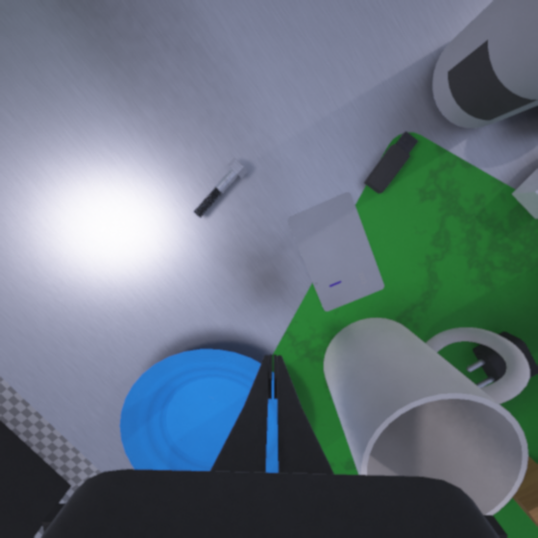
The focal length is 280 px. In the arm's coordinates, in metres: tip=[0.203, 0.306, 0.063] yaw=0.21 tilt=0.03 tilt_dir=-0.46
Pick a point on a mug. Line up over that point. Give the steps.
Mug: at (430, 432)
Going straight down, the gripper lands at: (272, 323)
Error right in the picture ~ 0.118 m
Error up in the picture ~ -0.066 m
Picture right, in the arm's axes = (cos(yaw), sin(yaw)) = (cos(0.21), sin(0.21)) = (0.978, 0.208)
Picture up, in the arm's axes = (-sin(yaw), cos(yaw)) = (-0.208, 0.978)
Move = error right * picture right + error up * picture up = 0.118 * (0.978, 0.208) + (-0.066) * (-0.208, 0.978) = (0.129, -0.040) m
New position = tip + move = (0.203, 0.306) + (0.129, -0.040) = (0.332, 0.266) m
Distance to move = sqrt(0.129**2 + (-0.040)**2) = 0.135 m
Lined up before moving (within 0.02 m)? 0.135 >= 0.02, so no
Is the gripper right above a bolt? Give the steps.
Bolt: at (221, 186)
Going straight down, the gripper lands at: (272, 323)
Error right in the picture ~ -0.039 m
Error up in the picture ~ 0.113 m
Picture right, in the arm's axes = (cos(yaw), sin(yaw)) = (cos(0.21), sin(0.21)) = (0.978, 0.208)
Picture up, in the arm's axes = (-sin(yaw), cos(yaw)) = (-0.208, 0.978)
Move = error right * picture right + error up * picture up = -0.039 * (0.978, 0.208) + 0.113 * (-0.208, 0.978) = (-0.062, 0.102) m
New position = tip + move = (0.203, 0.306) + (-0.062, 0.102) = (0.141, 0.408) m
Distance to move = sqrt((-0.062)**2 + 0.102**2) = 0.119 m
Lined up (within 0.02 m)? 0.119 >= 0.02, so no
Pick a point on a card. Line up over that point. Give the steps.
Card: at (336, 252)
Going straight down, the gripper lands at: (272, 323)
Error right in the picture ~ 0.052 m
Error up in the picture ~ 0.062 m
Picture right, in the arm's axes = (cos(yaw), sin(yaw)) = (cos(0.21), sin(0.21)) = (0.978, 0.208)
Picture up, in the arm's axes = (-sin(yaw), cos(yaw)) = (-0.208, 0.978)
Move = error right * picture right + error up * picture up = 0.052 * (0.978, 0.208) + 0.062 * (-0.208, 0.978) = (0.038, 0.071) m
New position = tip + move = (0.203, 0.306) + (0.038, 0.071) = (0.241, 0.377) m
Distance to move = sqrt(0.038**2 + 0.071**2) = 0.081 m
Lined up before moving (within 0.02 m)? 0.081 >= 0.02, so no
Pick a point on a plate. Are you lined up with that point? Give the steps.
Plate: at (190, 410)
Going straight down, the gripper lands at: (272, 323)
Error right in the picture ~ -0.073 m
Error up in the picture ~ -0.083 m
Picture right, in the arm's axes = (cos(yaw), sin(yaw)) = (cos(0.21), sin(0.21)) = (0.978, 0.208)
Picture up, in the arm's axes = (-sin(yaw), cos(yaw)) = (-0.208, 0.978)
Move = error right * picture right + error up * picture up = -0.073 * (0.978, 0.208) + (-0.083) * (-0.208, 0.978) = (-0.054, -0.096) m
New position = tip + move = (0.203, 0.306) + (-0.054, -0.096) = (0.149, 0.210) m
Distance to move = sqrt((-0.054)**2 + (-0.096)**2) = 0.110 m
Lined up (within 0.02 m)? 0.110 >= 0.02, so no
